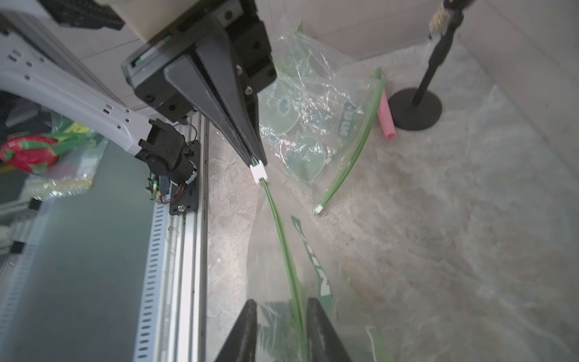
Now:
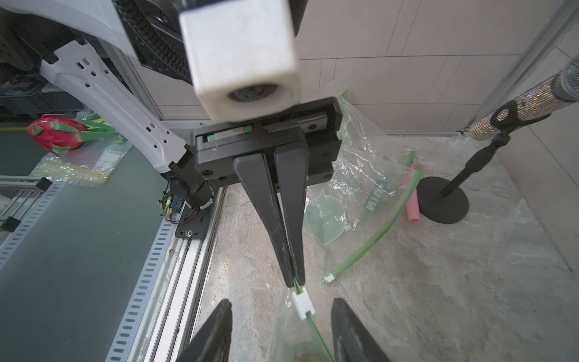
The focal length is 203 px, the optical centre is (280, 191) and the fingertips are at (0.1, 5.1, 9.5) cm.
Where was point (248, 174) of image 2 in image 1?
[180, 78]
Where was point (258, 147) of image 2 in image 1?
[181, 49]
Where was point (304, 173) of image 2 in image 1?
[230, 60]
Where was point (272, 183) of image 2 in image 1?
[204, 79]
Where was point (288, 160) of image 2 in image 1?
[210, 49]
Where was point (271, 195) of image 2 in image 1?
[206, 90]
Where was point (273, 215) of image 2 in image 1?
[214, 107]
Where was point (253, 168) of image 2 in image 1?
[182, 71]
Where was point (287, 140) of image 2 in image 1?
[203, 30]
